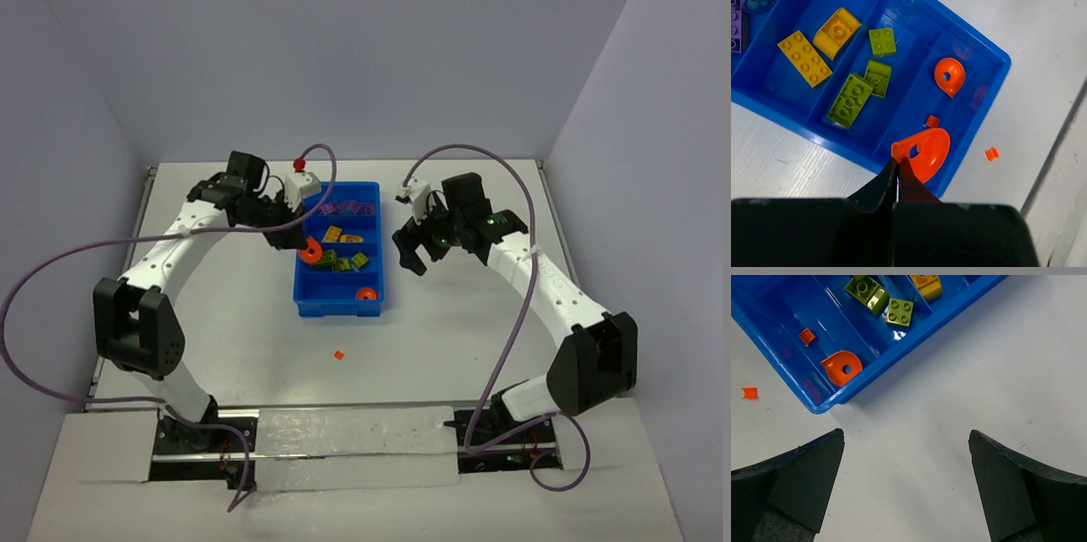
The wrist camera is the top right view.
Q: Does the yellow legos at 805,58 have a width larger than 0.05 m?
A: No.
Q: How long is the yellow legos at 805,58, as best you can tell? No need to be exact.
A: 0.06 m.
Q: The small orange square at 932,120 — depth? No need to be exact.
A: 0.32 m.
